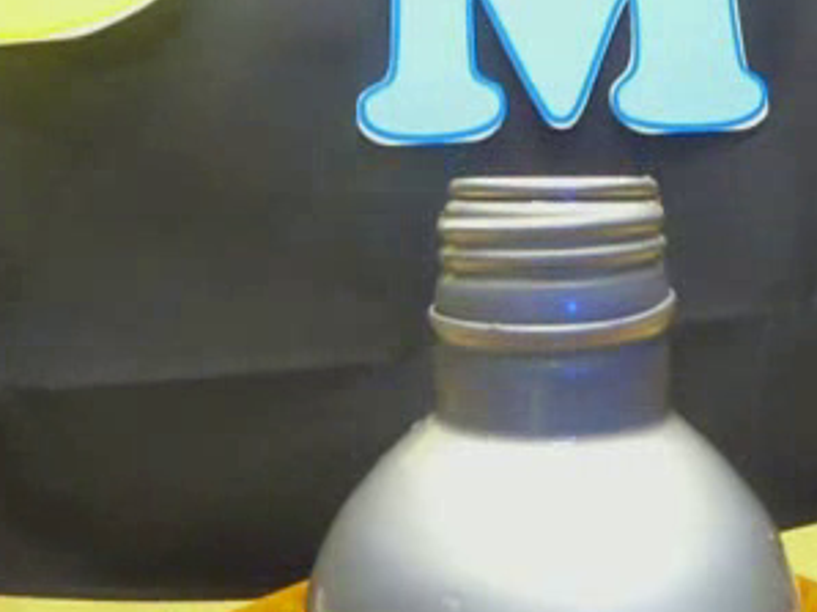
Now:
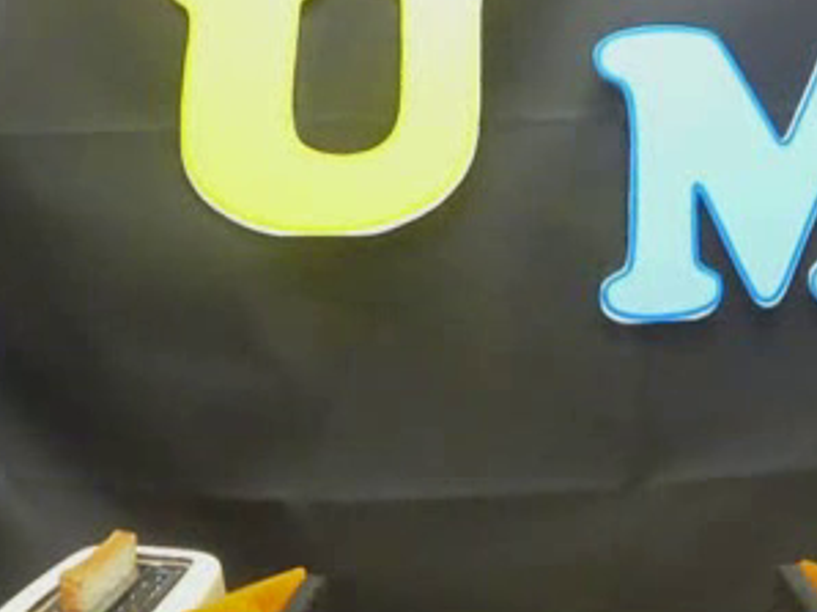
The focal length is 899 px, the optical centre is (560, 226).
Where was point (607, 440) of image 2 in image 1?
[369, 296]
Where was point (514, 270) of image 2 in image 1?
[254, 89]
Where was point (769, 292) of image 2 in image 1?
[562, 110]
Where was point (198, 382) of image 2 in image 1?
out of view
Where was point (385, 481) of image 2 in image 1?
[97, 361]
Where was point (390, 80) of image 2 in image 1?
out of view
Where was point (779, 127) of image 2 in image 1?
out of view
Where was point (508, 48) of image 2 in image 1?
out of view
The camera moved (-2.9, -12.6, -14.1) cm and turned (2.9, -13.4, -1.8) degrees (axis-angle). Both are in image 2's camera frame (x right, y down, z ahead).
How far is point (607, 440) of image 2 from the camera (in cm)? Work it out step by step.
Match in image 1: (369, 296)
Lens distortion: too large to triangulate
Depth ≈ 74.2 cm
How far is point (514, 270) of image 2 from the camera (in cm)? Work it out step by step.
Match in image 1: (254, 89)
Lens distortion: too large to triangulate
Depth ≈ 75.0 cm
